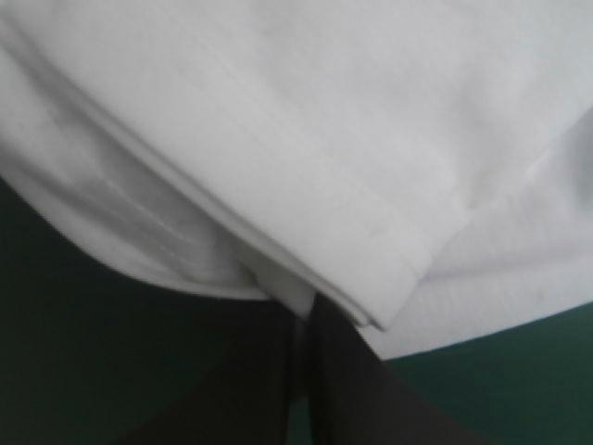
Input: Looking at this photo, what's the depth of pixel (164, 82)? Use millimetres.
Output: 80mm
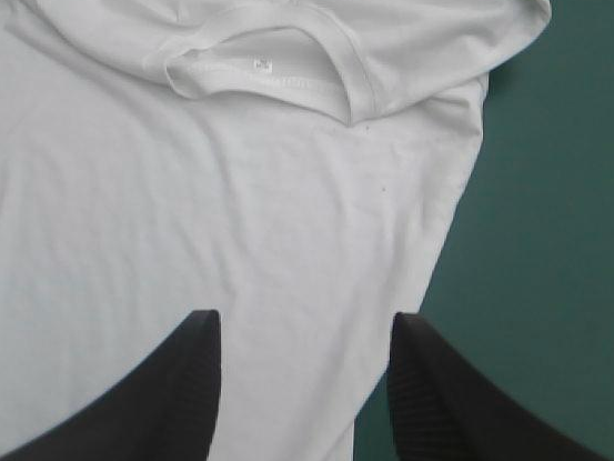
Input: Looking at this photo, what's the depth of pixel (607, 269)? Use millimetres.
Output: 390mm
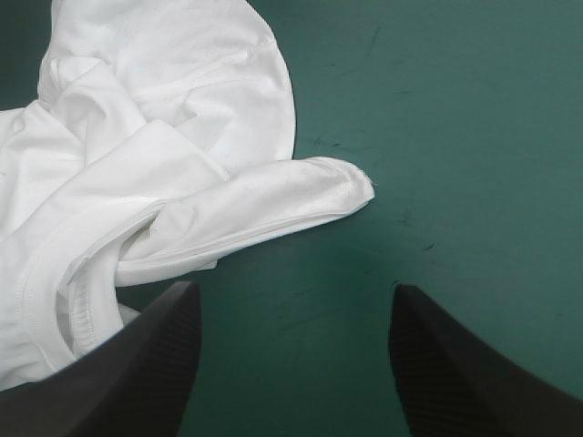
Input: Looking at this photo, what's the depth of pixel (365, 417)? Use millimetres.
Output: 295mm
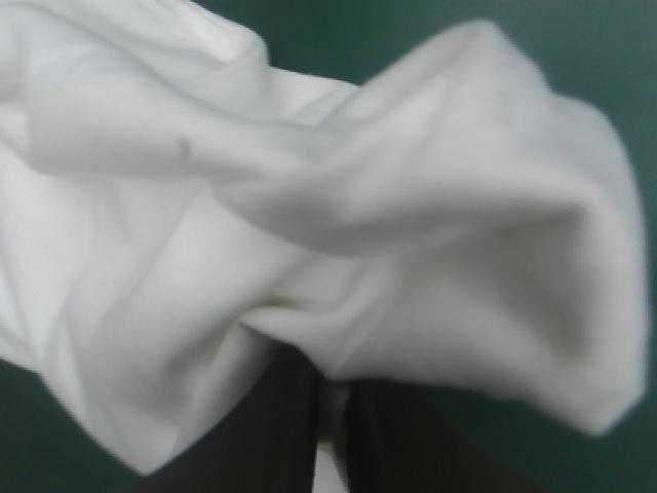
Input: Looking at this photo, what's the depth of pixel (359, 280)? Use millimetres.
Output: 129mm
